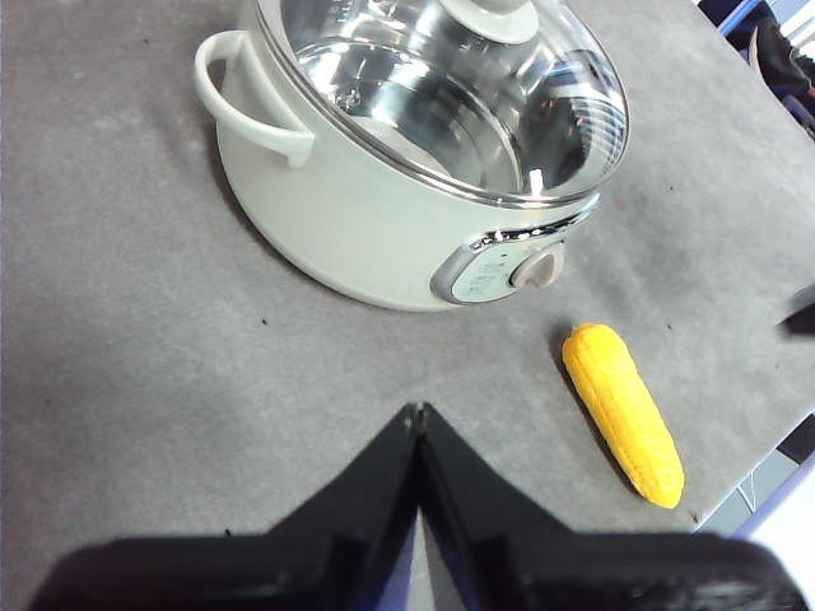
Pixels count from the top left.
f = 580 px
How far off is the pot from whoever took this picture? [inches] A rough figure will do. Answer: 12 inches
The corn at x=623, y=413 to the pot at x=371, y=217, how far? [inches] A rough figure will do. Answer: 9 inches
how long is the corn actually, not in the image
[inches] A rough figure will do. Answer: 5 inches
